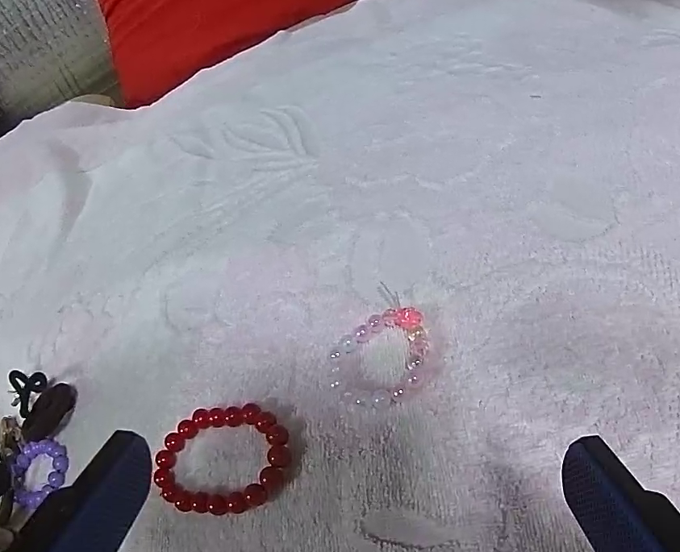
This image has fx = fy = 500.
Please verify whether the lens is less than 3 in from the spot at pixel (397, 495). No.
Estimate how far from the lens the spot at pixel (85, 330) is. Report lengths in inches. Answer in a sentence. The camera sees the spot at pixel (85, 330) at a depth of 12.2 in.
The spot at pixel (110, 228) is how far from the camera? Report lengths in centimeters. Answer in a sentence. The z-distance from the camera to the spot at pixel (110, 228) is 39.8 cm.
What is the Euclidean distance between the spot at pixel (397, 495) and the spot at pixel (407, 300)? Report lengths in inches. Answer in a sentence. The segment joining the spot at pixel (397, 495) and the spot at pixel (407, 300) has a length of 3.6 in.
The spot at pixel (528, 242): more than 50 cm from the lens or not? No.
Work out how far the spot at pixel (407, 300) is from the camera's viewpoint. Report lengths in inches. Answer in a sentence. Looking through the camera, the spot at pixel (407, 300) is about 9.0 in away.
